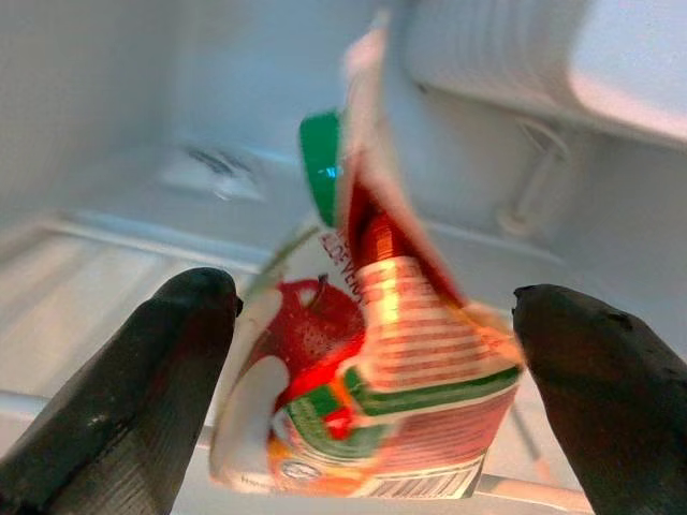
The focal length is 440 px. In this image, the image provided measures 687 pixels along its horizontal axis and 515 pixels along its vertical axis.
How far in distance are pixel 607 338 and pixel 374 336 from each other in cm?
4.0

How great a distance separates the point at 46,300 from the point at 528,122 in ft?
0.888

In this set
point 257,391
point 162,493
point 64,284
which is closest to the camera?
point 162,493

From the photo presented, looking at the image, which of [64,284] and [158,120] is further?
[158,120]

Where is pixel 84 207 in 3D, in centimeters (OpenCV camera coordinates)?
(-12.1, -2.1, 20.0)

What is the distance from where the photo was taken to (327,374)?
0.083 meters

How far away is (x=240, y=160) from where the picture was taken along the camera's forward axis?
0.275 m

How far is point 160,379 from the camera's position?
0.205 ft

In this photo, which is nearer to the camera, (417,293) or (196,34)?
(417,293)

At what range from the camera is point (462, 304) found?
0.279 ft

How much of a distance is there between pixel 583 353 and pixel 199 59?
26.8 cm

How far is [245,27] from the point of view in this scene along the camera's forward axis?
252mm

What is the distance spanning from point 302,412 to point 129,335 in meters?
0.036

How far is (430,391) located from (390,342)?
12 mm

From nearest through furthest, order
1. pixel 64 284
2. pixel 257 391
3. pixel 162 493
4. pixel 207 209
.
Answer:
pixel 162 493 → pixel 257 391 → pixel 64 284 → pixel 207 209

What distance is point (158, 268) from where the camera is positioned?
181mm

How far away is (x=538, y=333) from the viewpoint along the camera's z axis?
0.292 ft

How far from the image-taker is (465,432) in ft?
0.287

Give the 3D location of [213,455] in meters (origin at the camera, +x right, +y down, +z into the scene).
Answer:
(-0.028, 0.044, 0.093)

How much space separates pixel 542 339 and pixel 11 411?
5.06 inches

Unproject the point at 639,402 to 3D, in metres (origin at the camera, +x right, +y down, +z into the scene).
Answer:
(0.044, 0.022, 0.064)

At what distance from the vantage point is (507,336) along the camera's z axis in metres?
0.089

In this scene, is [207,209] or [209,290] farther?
[207,209]
